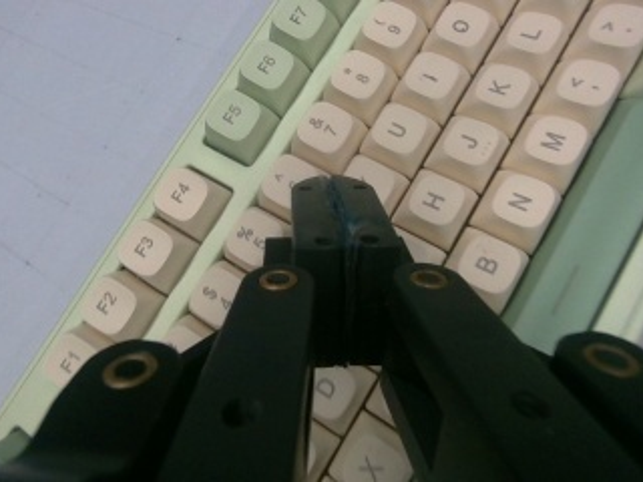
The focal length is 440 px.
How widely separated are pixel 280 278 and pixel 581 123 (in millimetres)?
134

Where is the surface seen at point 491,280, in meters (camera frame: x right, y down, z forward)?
(0.056, 0.013, 0.146)

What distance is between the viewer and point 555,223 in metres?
0.154

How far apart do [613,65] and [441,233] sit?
3.38 inches

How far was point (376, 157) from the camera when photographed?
16.9 cm

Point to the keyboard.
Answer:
(523, 141)

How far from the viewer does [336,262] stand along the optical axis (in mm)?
92

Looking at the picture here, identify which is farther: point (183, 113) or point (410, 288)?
point (183, 113)

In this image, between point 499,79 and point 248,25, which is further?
point 248,25

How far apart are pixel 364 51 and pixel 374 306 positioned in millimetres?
126

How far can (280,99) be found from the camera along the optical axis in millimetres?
177

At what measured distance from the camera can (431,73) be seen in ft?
0.567

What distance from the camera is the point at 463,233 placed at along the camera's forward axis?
15.6 centimetres

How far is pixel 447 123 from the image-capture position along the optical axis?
0.567ft

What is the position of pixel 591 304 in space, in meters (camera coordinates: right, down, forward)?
(0.082, 0.019, 0.135)

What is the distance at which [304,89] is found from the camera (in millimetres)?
179

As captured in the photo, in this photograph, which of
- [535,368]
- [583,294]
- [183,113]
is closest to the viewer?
[535,368]
